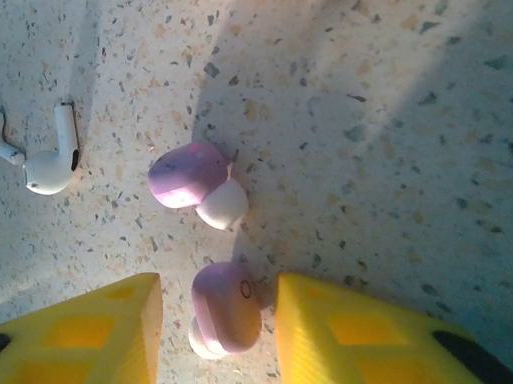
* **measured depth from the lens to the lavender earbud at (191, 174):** 0.092 meters
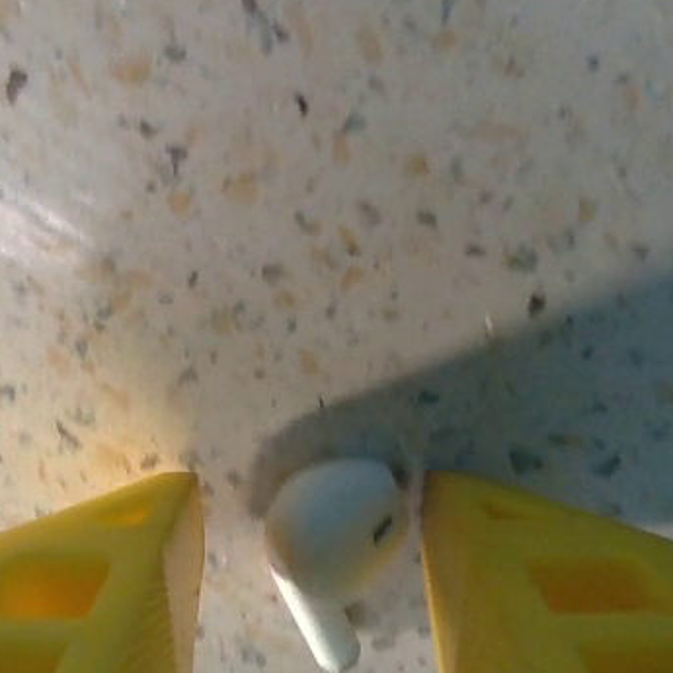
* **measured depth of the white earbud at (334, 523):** 0.087 meters
